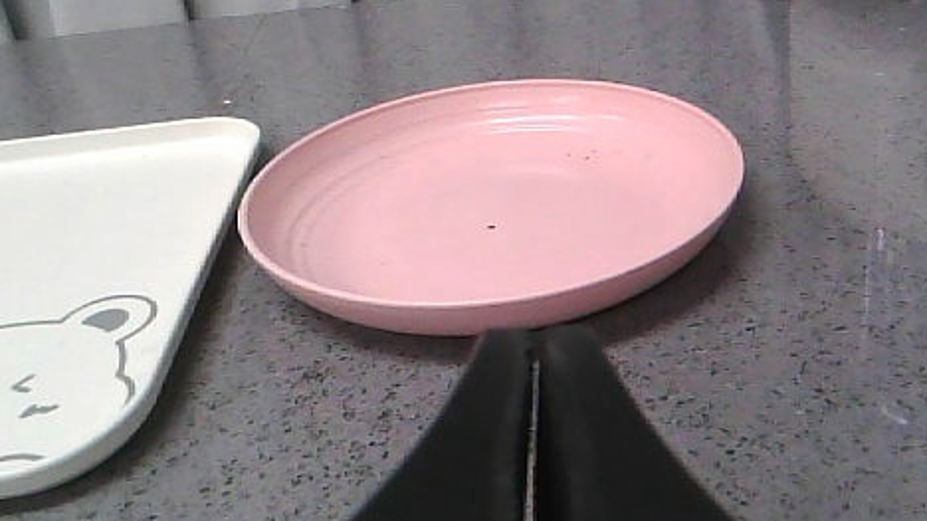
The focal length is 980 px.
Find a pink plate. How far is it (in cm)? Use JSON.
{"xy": [510, 205], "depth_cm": 41.2}
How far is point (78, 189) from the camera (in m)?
0.470
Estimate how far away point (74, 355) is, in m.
0.342
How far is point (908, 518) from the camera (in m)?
0.249
